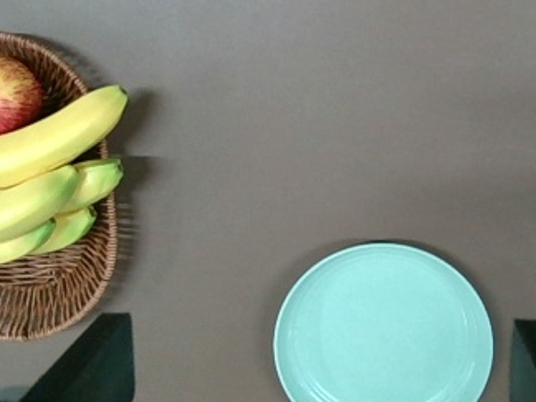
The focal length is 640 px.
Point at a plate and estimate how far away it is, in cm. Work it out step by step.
Pixel: (384, 343)
Edge pixels: (273, 345), (493, 345)
Size in pixels = 493 - 273 = 220 px
True size ≈ 20.1 cm
Distance = focal length * true size / size in pixels = 640 * 20.1 / 220 = 58.5 cm
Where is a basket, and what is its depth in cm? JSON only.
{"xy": [12, 306], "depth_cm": 59.5}
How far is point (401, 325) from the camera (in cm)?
59.9
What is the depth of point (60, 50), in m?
0.578
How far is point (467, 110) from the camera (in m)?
0.575
